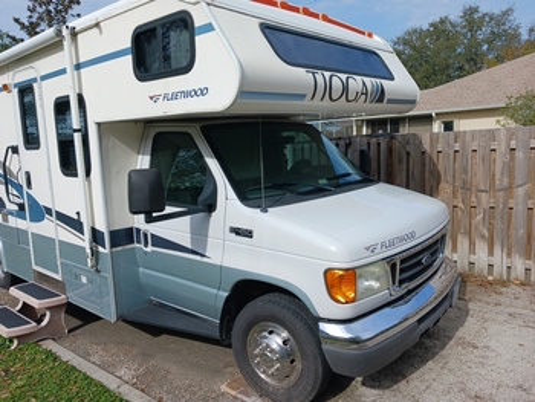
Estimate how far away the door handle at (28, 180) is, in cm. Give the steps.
Edge pixels: (27, 171), (29, 189)
True size ≈ 19.8 cm
Size in pixels = √((29 − 27)² + (189 − 171)²) = 18 px
Focal length ≈ 420 px
Depth = focal length × true size / size in pixels = 420 × 19.8 / 18 = 462.0 cm
